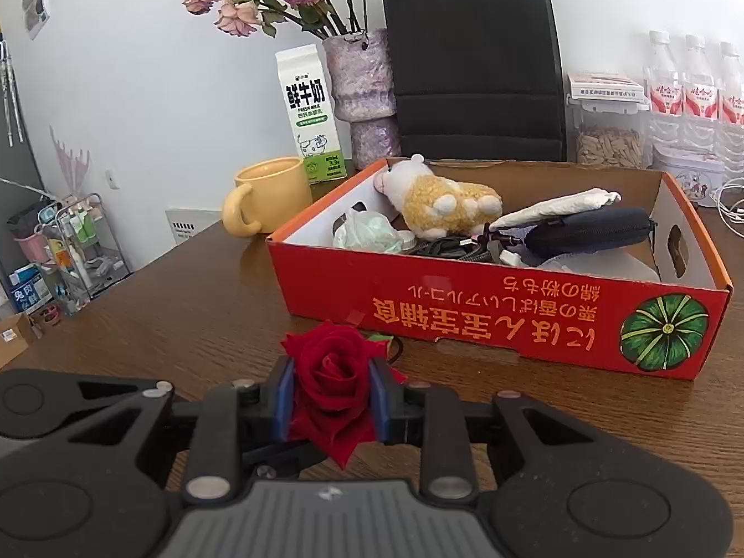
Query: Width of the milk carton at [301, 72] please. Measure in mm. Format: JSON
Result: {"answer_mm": 71}
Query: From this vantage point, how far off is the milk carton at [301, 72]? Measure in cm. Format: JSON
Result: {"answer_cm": 60.2}
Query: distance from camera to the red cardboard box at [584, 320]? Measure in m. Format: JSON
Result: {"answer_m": 0.207}
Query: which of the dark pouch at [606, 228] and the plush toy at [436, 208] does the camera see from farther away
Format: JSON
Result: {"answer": "plush toy"}
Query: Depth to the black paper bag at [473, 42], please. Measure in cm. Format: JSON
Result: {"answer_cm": 48.3}
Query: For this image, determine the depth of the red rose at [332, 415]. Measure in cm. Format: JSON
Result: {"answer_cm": 12.7}
